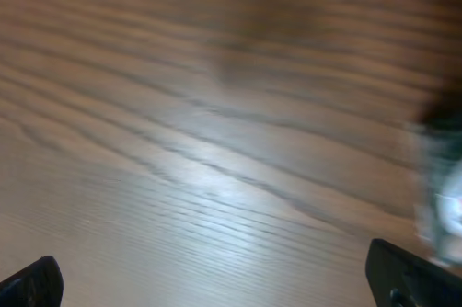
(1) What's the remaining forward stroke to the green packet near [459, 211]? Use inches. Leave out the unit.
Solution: 1
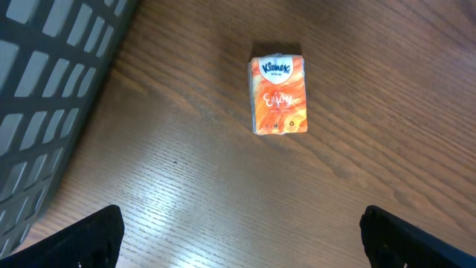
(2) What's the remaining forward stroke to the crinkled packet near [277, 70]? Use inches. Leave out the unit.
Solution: 6
